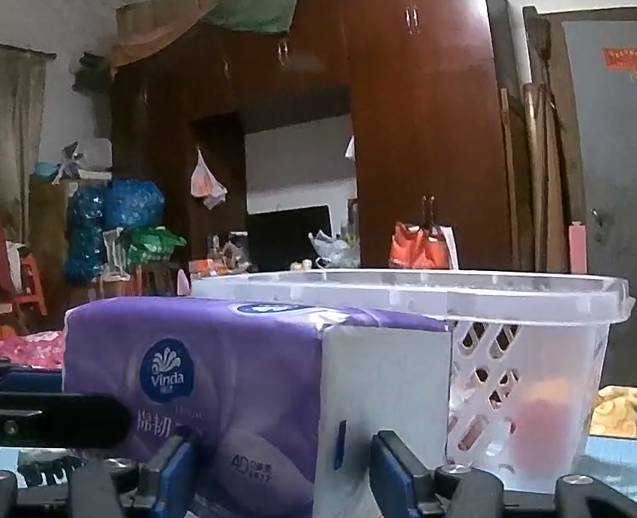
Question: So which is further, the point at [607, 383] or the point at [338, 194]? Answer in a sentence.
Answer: The more distant is the point at [338, 194].

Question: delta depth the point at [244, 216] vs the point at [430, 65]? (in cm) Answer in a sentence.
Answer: The point at [244, 216] is 119cm farther back.

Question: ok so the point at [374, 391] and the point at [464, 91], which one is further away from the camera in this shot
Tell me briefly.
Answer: The point at [464, 91], by depth.

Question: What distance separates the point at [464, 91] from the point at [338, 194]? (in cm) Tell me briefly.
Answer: Estimated: 113cm.

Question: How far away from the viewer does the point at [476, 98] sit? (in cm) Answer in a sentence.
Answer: The depth is 247cm.

